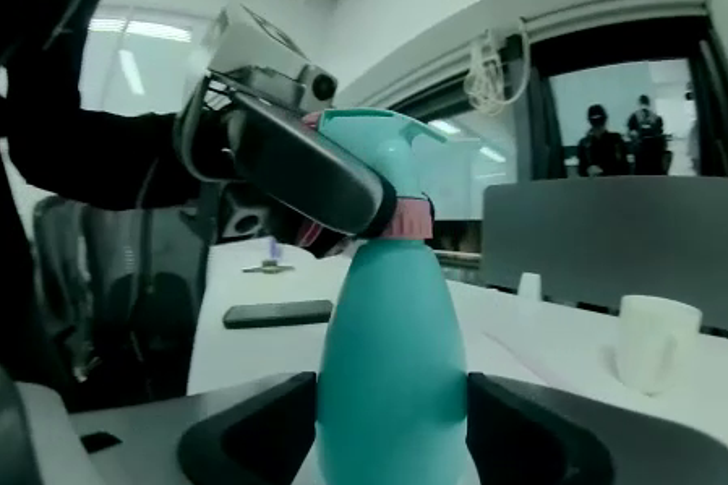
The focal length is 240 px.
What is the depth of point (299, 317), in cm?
33.5
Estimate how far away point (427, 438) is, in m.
0.072
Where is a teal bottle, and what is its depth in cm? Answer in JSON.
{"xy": [389, 375], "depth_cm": 7.4}
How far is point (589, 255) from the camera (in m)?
0.379
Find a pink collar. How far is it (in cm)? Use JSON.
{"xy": [417, 216], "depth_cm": 9.2}
